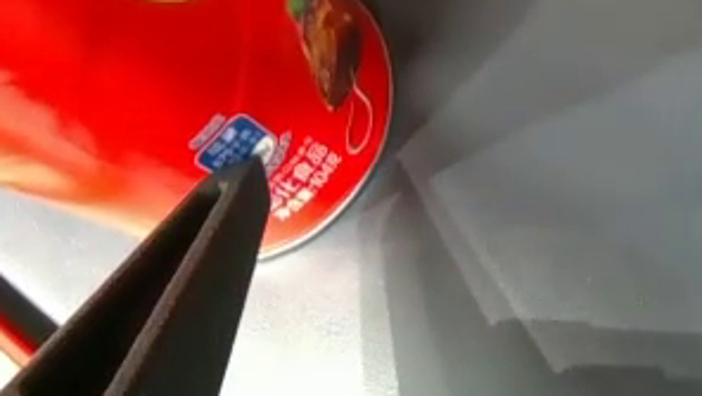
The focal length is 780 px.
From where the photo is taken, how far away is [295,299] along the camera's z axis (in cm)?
16.6

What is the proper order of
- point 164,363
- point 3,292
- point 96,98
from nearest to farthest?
point 164,363 < point 96,98 < point 3,292

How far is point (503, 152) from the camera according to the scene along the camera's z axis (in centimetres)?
15.3

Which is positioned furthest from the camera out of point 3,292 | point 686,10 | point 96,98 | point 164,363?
point 3,292

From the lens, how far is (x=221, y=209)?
0.364 feet

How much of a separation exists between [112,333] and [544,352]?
7.9cm

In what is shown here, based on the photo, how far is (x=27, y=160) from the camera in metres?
0.119

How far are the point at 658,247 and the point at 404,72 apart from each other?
0.065 m

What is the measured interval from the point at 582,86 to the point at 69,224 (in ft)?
0.403

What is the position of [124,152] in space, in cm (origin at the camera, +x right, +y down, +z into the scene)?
(-3.3, -0.7, 12.4)

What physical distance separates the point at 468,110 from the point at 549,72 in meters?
0.018

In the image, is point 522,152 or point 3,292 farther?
point 3,292

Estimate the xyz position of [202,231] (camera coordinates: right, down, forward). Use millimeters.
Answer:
(-19, 4, 107)

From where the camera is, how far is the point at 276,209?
152mm

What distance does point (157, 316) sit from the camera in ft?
0.302

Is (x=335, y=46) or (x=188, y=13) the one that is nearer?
(x=188, y=13)

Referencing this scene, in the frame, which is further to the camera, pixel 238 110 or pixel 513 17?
pixel 513 17

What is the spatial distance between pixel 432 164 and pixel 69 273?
9.1 centimetres

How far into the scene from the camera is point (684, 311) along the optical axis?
0.435ft

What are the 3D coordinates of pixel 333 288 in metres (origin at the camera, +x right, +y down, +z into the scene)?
(-0.003, 0.019, 0.163)

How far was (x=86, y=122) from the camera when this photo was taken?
115 millimetres

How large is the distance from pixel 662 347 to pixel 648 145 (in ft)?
0.127

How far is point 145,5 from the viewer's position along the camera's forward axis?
0.107 metres
